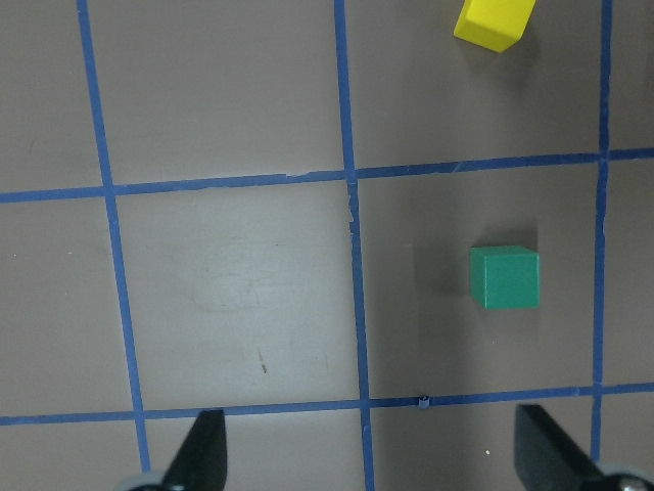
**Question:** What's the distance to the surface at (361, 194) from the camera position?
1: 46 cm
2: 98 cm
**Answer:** 1

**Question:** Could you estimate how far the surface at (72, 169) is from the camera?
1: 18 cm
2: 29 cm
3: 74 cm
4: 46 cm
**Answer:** 4

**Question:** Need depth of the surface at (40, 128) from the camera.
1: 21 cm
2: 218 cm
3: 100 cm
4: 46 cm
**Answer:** 4

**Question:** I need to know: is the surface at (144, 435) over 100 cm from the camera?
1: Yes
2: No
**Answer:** 2

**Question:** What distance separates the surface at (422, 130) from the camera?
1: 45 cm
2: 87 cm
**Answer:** 1

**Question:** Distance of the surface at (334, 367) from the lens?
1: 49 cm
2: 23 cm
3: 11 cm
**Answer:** 1

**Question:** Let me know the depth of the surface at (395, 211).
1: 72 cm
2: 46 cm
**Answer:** 2

